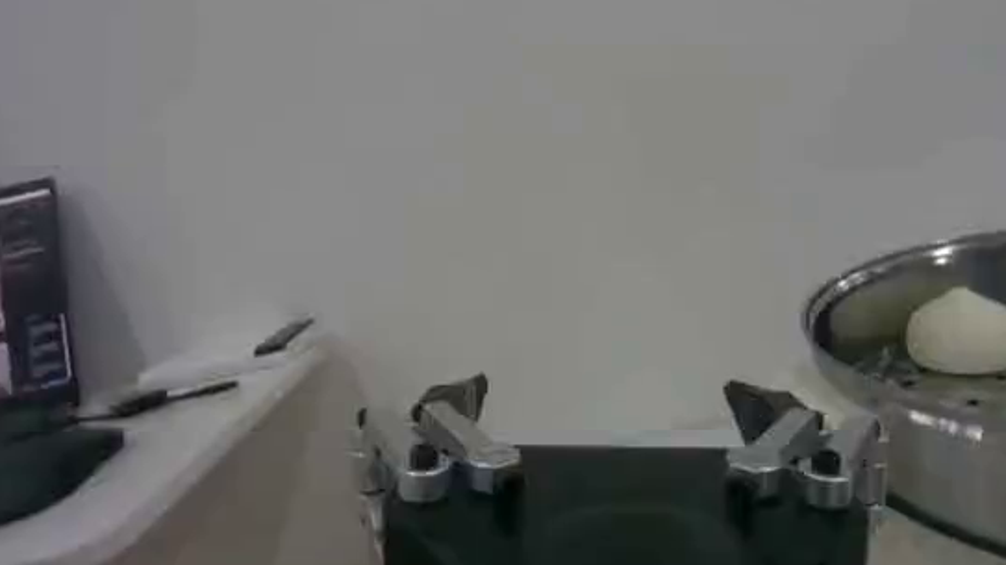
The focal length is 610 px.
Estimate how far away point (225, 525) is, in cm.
77.0
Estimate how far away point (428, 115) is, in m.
0.67
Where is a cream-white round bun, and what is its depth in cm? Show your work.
Location: (966, 332)
Endpoints: (966, 289), (966, 373)
Apparent size = 373 - 289 = 84 px
Physical size ~ 6.1 cm
Depth = focal length * physical size / apparent size = 610 * 6.1 / 84 = 44.3 cm
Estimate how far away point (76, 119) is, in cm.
66.8
